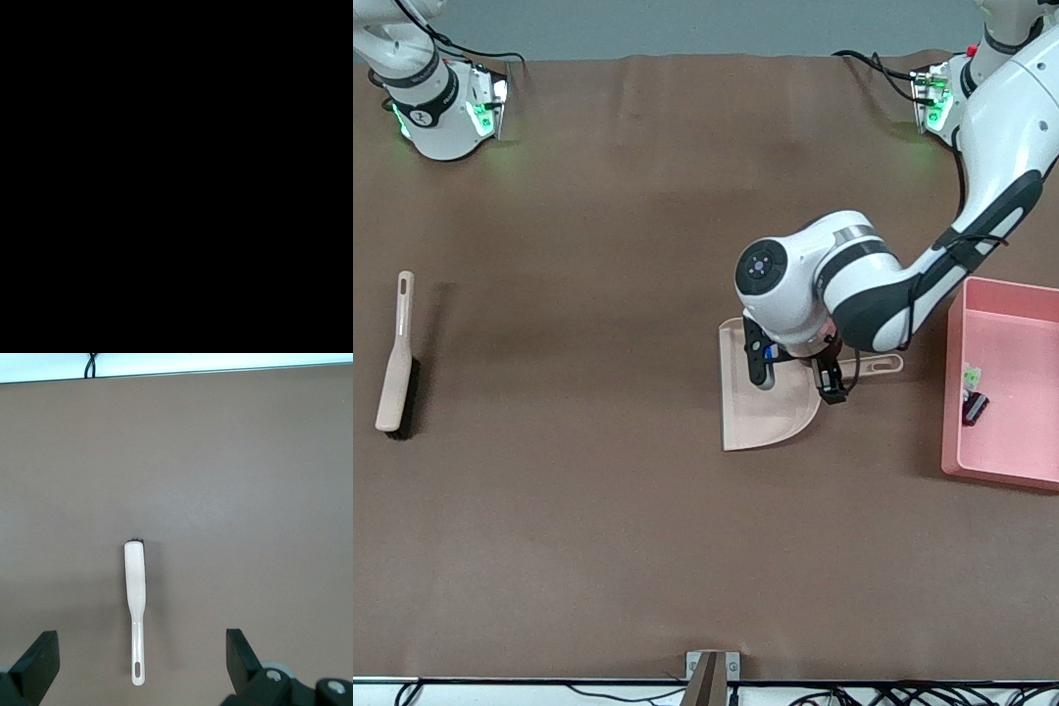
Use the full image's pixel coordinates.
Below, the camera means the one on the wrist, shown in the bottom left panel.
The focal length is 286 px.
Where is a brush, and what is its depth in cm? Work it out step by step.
Position in the image: (135, 588)
Edge pixels: (133, 539), (140, 684)
Span in the image = sqrt((140 - 133)**2 + (684 - 539)**2) = 145 px
Physical span ~ 28.3 cm
Depth = focal length * physical span / span in the image = 286 * 28.3 / 145 = 55.8 cm
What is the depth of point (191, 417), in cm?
62.6
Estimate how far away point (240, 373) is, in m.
0.628
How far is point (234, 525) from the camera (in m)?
0.623
